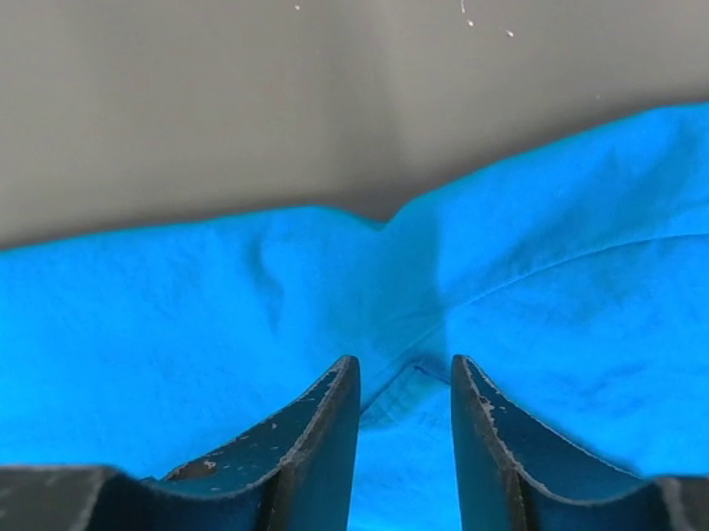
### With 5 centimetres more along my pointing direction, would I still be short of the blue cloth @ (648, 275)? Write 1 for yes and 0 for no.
0

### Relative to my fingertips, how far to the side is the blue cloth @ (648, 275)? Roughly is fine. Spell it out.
Seven centimetres to the right.

